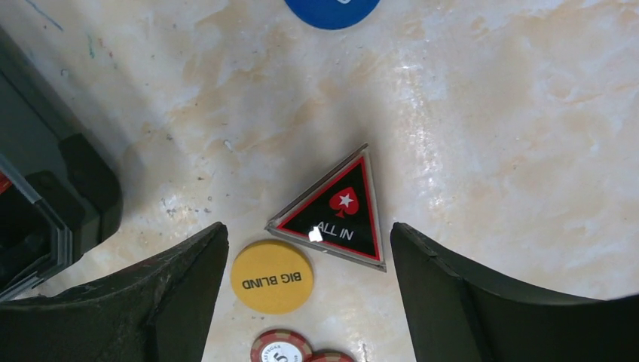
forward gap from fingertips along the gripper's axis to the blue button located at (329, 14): 6.9 cm.
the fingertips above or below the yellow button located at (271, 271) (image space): Above.
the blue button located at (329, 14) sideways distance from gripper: Right 0.8 cm.
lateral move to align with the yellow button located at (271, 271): Left 2.3 cm.
